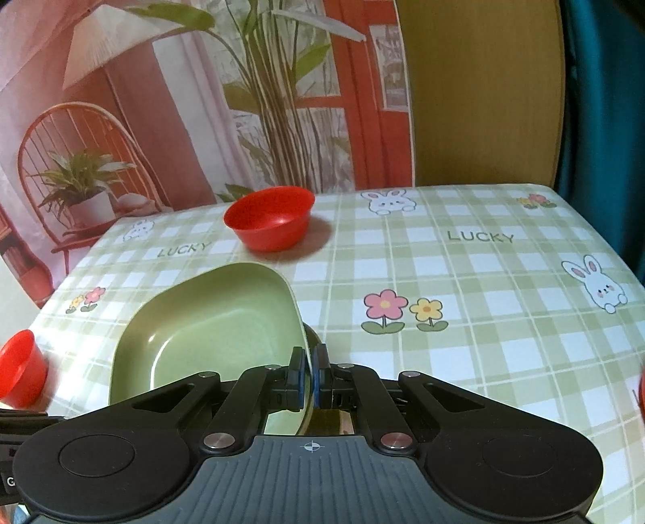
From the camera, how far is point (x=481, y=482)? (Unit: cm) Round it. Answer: About 4 cm.
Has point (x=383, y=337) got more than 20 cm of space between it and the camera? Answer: Yes.
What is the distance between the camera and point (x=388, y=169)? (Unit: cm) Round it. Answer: I'd estimate 49 cm.
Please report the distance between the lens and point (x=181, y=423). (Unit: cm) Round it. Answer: I'd estimate 6 cm.
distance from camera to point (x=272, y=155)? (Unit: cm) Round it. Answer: I'd say 51 cm.
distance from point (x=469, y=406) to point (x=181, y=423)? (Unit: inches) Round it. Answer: They're about 3 in apart.
